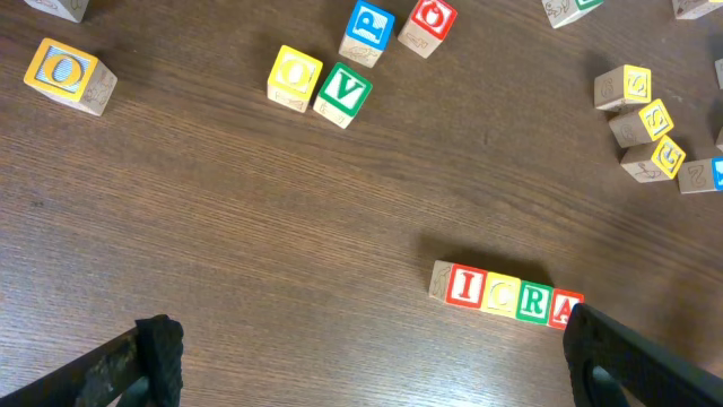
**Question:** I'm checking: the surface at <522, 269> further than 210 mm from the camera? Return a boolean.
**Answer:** True

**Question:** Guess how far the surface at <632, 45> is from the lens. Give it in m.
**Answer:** 0.366 m or so.

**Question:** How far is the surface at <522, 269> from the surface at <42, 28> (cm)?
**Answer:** Close to 39.9 cm.

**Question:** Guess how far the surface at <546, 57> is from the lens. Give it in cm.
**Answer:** That's 33.9 cm.

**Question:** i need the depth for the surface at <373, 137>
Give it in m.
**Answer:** Close to 0.292 m.

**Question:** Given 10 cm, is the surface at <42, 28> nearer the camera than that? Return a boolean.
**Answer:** False

